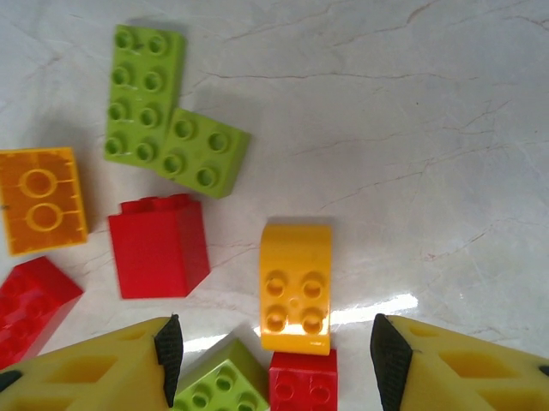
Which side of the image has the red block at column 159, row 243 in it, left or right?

Left.

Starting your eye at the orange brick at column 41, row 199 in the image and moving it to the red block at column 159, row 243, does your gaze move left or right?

Right.

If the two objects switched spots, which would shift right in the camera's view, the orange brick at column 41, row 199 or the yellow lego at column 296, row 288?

The orange brick.

